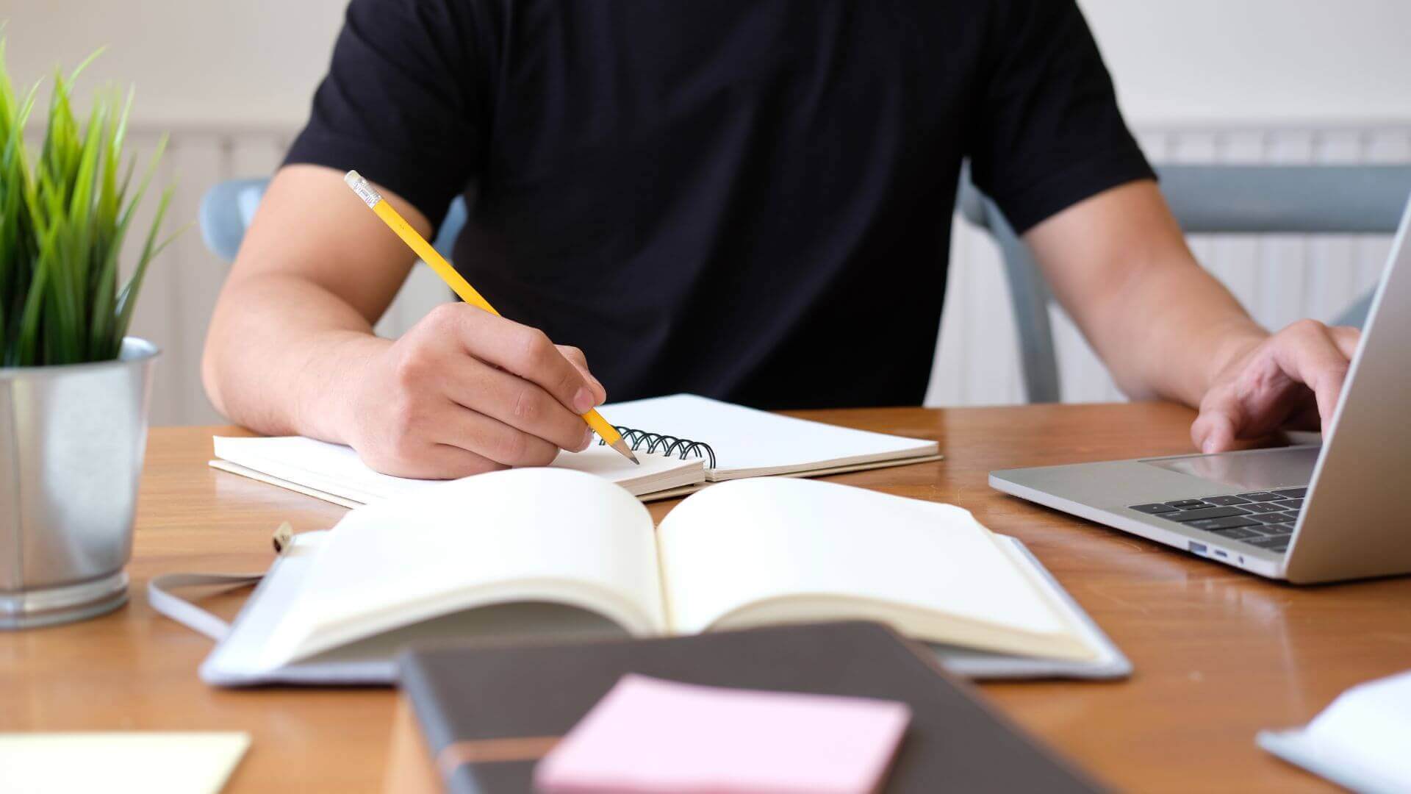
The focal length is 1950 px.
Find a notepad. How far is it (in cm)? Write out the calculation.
Position in the image: (659, 568)
Edge pixels: (306, 576), (1033, 576)
Span in pixels = 1033 − 306 = 727 px
True span ≈ 23.0 cm
Distance = focal length × true span ÷ span in pixels = 1950 × 23.0 ÷ 727 = 61.7 cm
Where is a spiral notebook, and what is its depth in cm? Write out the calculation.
Position in the image: (651, 434)
Edge pixels: (211, 462), (933, 445)
Span in pixels = √((933 − 211)² + (462 − 445)²) = 722 px
True span ≈ 32.2 cm
Distance = focal length × true span ÷ span in pixels = 1950 × 32.2 ÷ 722 = 87.0 cm
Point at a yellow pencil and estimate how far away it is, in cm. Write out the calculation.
Position in the image: (461, 287)
Edge pixels: (346, 174), (636, 462)
Span in pixels = √((636 − 346)² + (462 − 174)²) = 409 px
True span ≈ 17.4 cm
Distance = focal length × true span ÷ span in pixels = 1950 × 17.4 ÷ 409 = 83.0 cm
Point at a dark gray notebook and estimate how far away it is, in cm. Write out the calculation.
Position in the image: (738, 662)
Edge pixels: (406, 684), (1093, 786)
Span in pixels = √((1093 − 406)² + (786 − 684)²) = 695 px
True span ≈ 18.8 cm
Distance = focal length × true span ÷ span in pixels = 1950 × 18.8 ÷ 695 = 52.7 cm
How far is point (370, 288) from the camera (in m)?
1.14
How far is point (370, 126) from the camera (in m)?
1.15
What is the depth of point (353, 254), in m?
1.11
